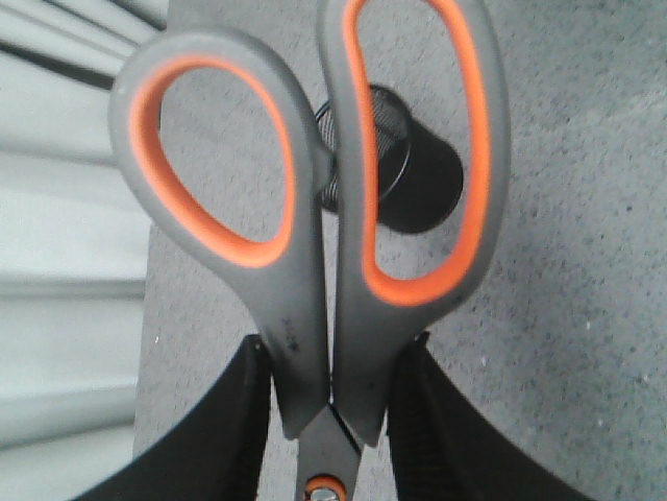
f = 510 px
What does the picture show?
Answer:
A gripper with black fingers holds a pair of grey and orange scissors above a grey speckled surface, with a black mesh cup behind and white folds along the left.
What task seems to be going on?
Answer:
The gripper seems to be moving a pair of scissors, perhaps to or from the mesh cup.
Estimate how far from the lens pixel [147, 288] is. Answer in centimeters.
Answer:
57.9 cm
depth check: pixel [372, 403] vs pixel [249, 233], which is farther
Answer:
pixel [249, 233]
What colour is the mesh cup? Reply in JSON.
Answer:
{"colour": "black"}
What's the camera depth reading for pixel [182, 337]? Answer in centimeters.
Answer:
53.1 cm
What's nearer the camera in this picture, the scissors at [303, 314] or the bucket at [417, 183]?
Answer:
the scissors
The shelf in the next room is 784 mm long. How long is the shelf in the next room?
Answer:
The shelf is 784 mm long.
